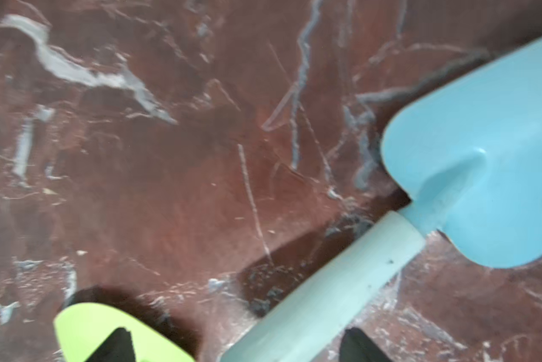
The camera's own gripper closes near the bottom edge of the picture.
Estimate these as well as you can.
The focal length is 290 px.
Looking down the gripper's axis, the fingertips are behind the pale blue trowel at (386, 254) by 3cm.
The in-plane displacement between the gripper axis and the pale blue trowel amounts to 6cm right and 1cm up.
